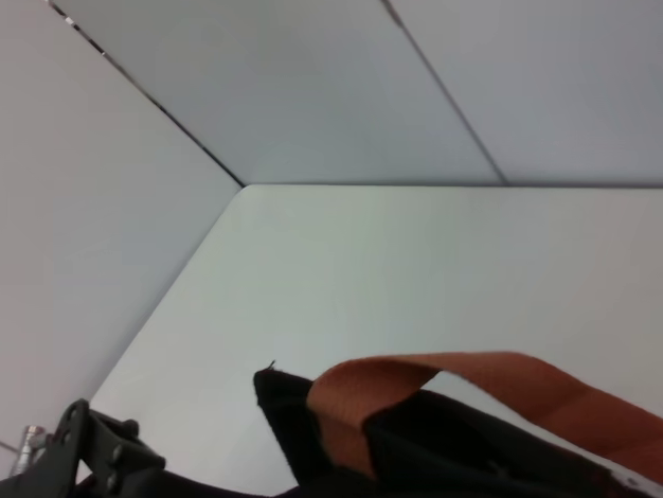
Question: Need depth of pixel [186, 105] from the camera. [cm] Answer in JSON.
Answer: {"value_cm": 70.8}

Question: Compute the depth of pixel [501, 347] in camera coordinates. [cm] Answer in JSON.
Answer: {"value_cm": 44.0}

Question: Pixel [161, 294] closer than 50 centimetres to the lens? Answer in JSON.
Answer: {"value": false}

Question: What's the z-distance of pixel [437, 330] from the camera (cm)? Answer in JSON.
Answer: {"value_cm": 48.5}

